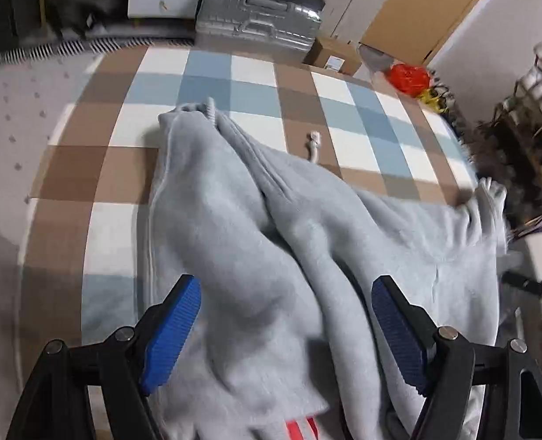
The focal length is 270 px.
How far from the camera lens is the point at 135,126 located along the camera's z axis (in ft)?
0.706

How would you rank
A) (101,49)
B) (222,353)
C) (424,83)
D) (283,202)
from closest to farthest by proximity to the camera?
(222,353), (283,202), (101,49), (424,83)

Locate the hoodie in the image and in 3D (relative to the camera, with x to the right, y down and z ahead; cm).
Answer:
(241, 243), at (-1.8, 1.4, 16.1)

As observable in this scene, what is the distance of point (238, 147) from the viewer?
0.196 metres

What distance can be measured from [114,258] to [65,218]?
0.180 ft

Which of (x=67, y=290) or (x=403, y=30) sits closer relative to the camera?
(x=67, y=290)

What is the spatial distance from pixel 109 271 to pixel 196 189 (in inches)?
3.33

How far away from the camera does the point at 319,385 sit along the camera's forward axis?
0.472 feet

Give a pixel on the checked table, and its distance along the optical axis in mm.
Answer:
[109,173], 190 mm

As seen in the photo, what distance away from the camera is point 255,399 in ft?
0.415

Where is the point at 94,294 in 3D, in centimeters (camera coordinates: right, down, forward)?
(-11.9, 5.1, 14.9)

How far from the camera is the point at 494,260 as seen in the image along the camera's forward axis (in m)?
0.236

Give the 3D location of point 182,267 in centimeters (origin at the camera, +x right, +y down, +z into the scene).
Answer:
(-5.2, 2.8, 15.2)

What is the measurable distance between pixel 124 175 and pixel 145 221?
0.152 feet

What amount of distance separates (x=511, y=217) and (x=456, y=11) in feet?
4.578

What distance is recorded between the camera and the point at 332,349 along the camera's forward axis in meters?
0.146

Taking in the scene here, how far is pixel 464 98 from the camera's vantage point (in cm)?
126.4

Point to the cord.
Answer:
(313, 147)

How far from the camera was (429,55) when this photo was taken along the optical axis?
1417 mm

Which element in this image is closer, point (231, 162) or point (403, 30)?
point (231, 162)
